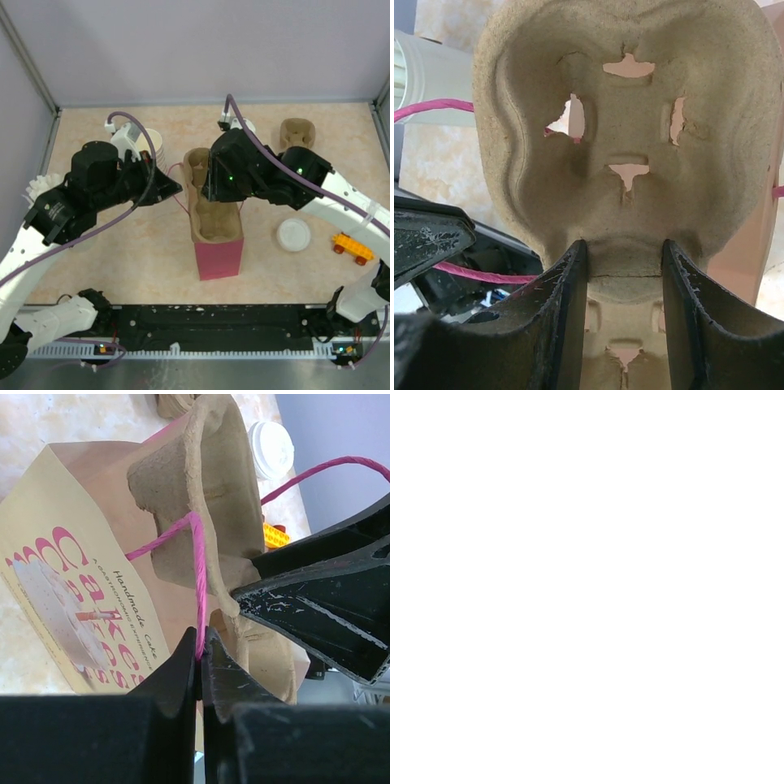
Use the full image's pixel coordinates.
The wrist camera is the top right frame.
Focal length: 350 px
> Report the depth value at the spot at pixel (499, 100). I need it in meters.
0.123 meters, roughly.
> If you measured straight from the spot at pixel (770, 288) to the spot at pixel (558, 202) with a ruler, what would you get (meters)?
Somewhere around 0.345 meters.
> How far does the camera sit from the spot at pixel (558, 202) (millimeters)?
I'd say 152 millimeters.
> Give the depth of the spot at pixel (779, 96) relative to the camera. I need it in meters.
Approximately 0.110 meters.
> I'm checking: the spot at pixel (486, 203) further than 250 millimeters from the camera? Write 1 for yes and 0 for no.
1
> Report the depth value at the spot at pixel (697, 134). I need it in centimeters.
Roughly 13.9 centimeters.
